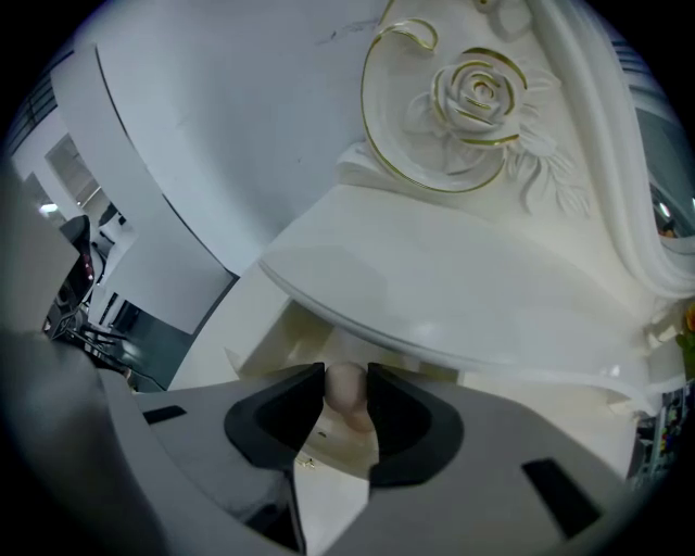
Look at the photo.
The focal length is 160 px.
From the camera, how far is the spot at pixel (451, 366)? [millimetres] 75mm
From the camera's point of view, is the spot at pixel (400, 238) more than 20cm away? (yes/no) no
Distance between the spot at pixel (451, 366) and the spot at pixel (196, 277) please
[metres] 1.404m
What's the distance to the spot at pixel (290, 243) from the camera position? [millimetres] 130mm
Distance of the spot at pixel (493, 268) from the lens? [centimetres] 10.0cm
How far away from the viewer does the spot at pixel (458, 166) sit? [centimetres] 9.9cm
